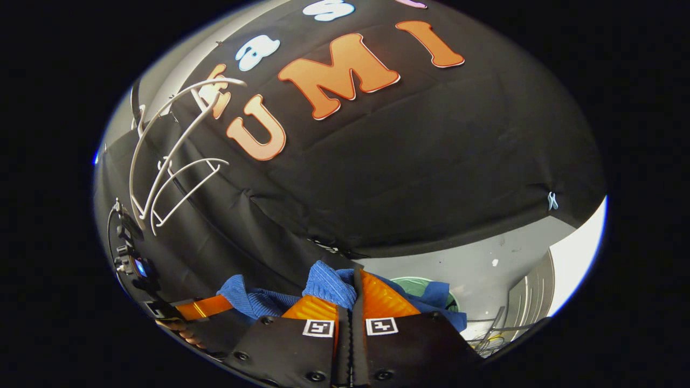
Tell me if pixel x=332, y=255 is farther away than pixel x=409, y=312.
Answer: yes
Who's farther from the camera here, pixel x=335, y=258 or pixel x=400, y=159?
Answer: pixel x=335, y=258
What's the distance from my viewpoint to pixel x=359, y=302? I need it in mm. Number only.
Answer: 90
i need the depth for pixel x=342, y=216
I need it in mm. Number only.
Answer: 954
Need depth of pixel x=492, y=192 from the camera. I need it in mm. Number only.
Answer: 670
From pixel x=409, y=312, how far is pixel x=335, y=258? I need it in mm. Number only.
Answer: 1108
